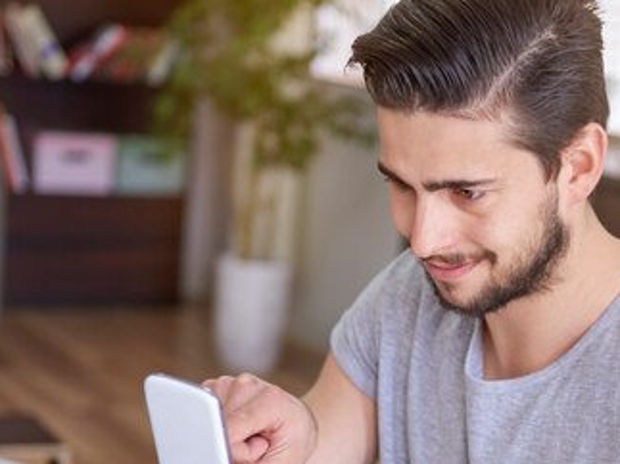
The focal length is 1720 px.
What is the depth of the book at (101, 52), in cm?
578.9
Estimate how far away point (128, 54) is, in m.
5.809
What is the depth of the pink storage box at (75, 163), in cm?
588.3
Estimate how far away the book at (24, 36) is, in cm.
568.0
